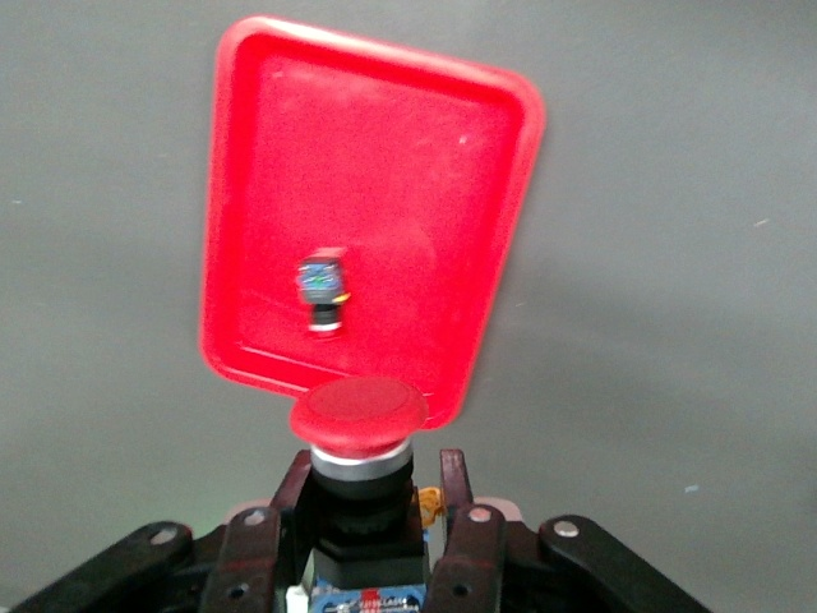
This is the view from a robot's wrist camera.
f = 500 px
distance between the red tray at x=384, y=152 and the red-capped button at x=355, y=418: 0.339 metres
